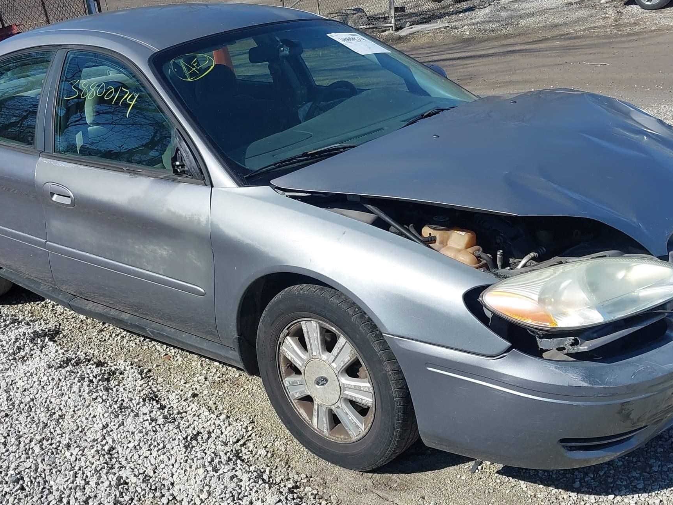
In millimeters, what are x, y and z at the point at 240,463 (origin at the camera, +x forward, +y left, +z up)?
(3318, 404, -881)

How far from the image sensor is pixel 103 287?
3.92m

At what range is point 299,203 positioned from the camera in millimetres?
3109

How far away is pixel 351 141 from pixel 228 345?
1.06 m

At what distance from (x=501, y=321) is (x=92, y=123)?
227 centimetres

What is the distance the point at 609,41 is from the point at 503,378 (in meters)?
11.3

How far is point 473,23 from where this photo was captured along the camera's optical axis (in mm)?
16222

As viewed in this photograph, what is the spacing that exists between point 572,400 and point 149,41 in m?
2.49

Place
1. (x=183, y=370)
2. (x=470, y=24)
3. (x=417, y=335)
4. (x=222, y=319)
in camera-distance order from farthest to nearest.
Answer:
(x=470, y=24), (x=183, y=370), (x=222, y=319), (x=417, y=335)

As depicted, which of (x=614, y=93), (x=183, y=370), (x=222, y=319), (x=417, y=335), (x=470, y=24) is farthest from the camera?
(x=470, y=24)

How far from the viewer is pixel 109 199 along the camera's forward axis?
3.65 m

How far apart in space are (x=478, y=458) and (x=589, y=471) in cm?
55

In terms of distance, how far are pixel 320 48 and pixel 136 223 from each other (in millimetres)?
1372

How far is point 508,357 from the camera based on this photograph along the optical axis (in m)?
2.61

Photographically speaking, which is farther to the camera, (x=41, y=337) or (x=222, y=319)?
(x=41, y=337)

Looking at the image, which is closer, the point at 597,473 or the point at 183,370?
the point at 597,473

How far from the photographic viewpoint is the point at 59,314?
4.90 metres

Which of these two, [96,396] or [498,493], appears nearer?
[498,493]

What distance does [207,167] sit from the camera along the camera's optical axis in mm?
3330

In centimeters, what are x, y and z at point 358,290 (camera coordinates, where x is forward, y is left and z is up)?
(283, -8, -13)

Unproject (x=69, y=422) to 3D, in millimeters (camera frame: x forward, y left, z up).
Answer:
(3714, 1257, -799)

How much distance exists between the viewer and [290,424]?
3.31 metres

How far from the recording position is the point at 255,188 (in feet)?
10.6
